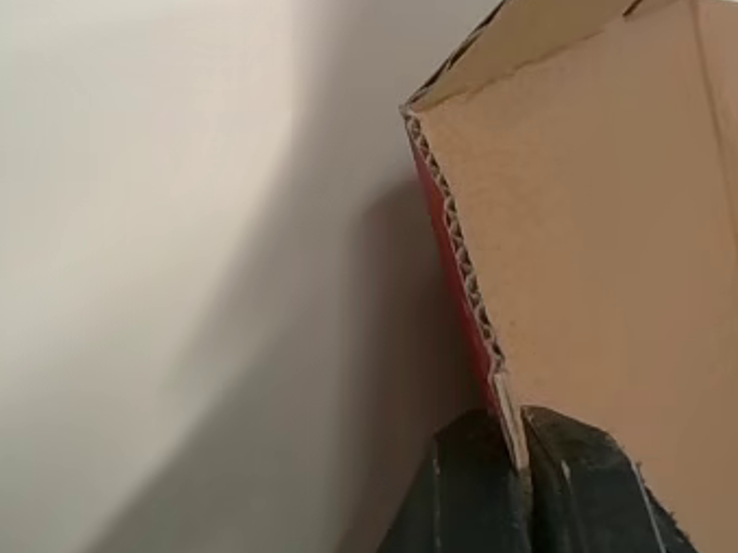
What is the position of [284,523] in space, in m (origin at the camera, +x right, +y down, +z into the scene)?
(-0.010, 0.028, 0.097)

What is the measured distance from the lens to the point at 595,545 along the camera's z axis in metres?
0.07

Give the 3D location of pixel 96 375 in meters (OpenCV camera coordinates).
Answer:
(-0.026, 0.010, 0.084)

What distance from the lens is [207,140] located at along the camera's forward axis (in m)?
0.10

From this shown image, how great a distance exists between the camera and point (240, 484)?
0.09m

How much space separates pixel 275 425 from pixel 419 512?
33mm

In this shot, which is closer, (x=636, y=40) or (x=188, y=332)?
(x=188, y=332)

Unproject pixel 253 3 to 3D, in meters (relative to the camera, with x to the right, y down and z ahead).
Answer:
(-0.014, -0.034, 0.114)

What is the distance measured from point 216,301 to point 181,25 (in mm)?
32

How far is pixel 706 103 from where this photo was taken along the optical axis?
0.26m

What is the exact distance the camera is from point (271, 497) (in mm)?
96

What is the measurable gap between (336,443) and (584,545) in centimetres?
4.6

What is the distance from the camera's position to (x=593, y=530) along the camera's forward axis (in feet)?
0.22

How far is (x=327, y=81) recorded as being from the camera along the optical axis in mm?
121

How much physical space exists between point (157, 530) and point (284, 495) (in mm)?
17

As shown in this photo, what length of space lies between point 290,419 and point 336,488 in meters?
0.01

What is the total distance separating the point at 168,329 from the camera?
0.09 m

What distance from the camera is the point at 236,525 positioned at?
92 mm
